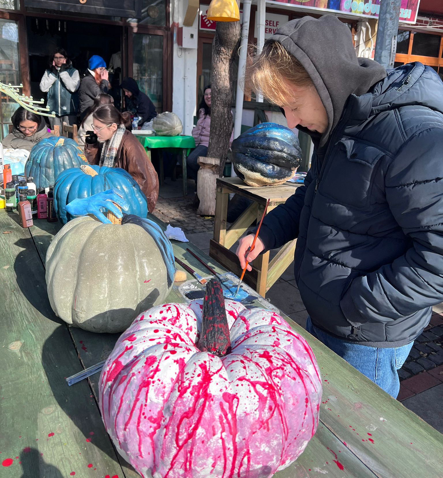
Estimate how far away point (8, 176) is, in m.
3.406
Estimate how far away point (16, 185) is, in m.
3.180
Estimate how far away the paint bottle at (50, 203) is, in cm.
288.1
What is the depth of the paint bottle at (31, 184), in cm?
315.8
